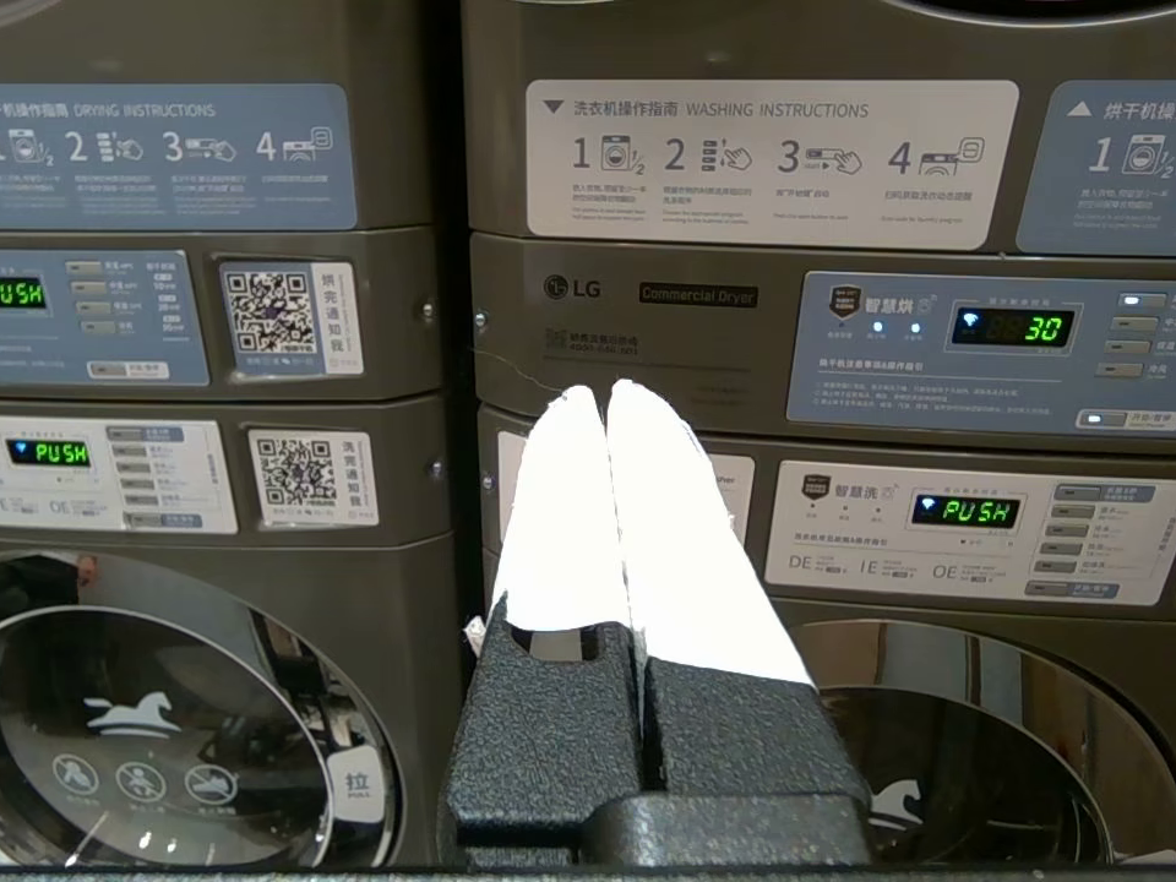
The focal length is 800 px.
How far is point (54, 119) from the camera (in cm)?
53.9
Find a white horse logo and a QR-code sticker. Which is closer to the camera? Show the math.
White horse logo: at (124, 720), depth ≈ 80.4 cm
QR-code sticker: at (309, 463), depth ≈ 65.3 cm
Comparison: 65.3 < 80.4
Closer: QR-code sticker
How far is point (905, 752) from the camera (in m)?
0.68
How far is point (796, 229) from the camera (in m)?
0.50
